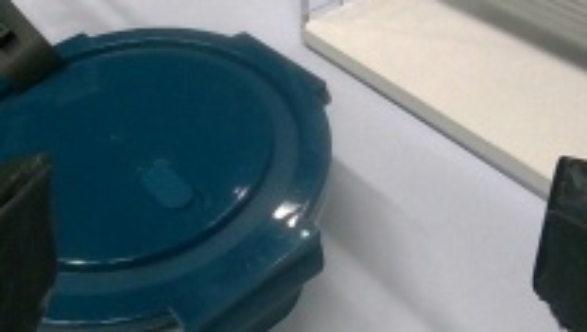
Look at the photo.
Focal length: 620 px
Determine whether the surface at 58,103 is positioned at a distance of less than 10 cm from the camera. no
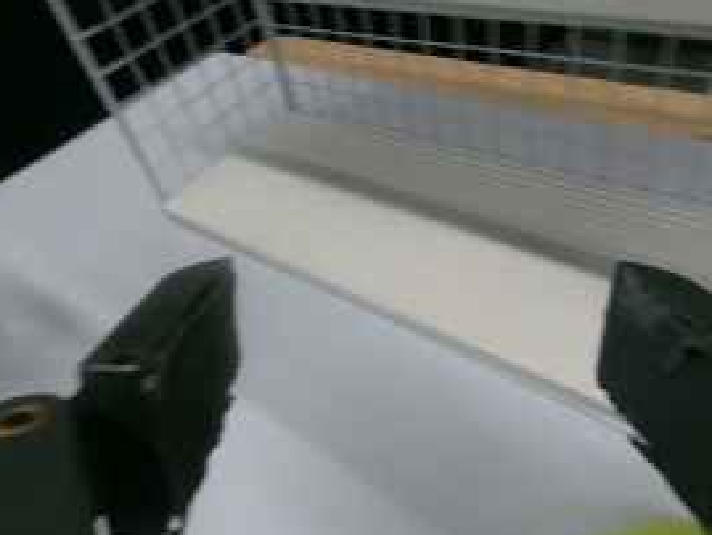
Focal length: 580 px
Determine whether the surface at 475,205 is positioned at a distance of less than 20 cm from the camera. no
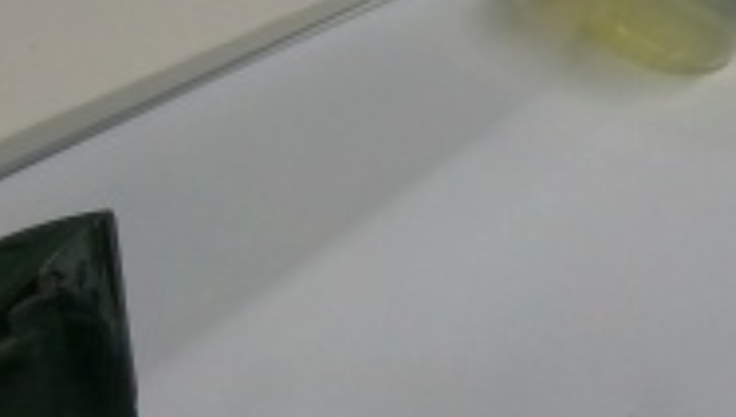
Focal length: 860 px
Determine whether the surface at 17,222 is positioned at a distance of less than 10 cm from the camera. no
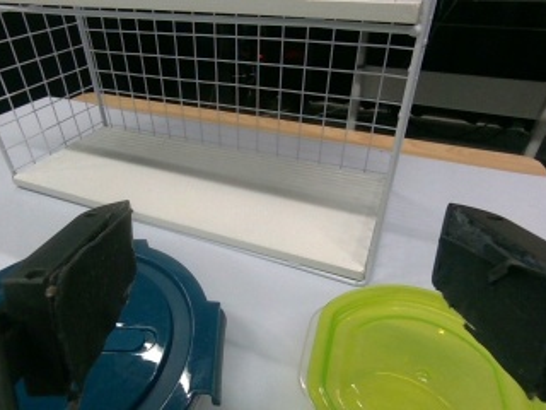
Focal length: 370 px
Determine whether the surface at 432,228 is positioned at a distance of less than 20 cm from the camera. no
